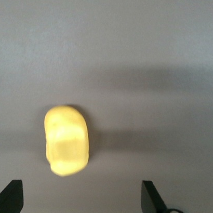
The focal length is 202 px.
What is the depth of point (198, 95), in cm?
26.8
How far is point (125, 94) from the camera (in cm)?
27.1
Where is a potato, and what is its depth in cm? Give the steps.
Location: (66, 139)
Edge pixels: (65, 106), (68, 175)
Size in pixels = sqrt((68 - 65)^2 + (175 - 106)^2) = 69 px
Real size ≈ 8.9 cm
Distance from the camera = focal length * real size / size in pixels = 202 * 8.9 / 69 = 26.1 cm
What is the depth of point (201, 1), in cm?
24.0
